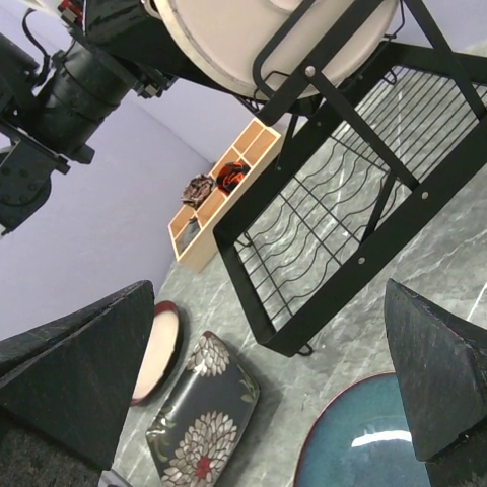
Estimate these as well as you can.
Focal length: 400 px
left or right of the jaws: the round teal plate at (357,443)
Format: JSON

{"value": "right"}

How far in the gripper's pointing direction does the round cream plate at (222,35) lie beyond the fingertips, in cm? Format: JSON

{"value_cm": 22.2}

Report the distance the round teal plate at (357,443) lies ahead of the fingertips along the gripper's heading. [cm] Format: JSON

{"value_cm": 1.3}

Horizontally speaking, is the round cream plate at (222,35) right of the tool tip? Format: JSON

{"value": false}

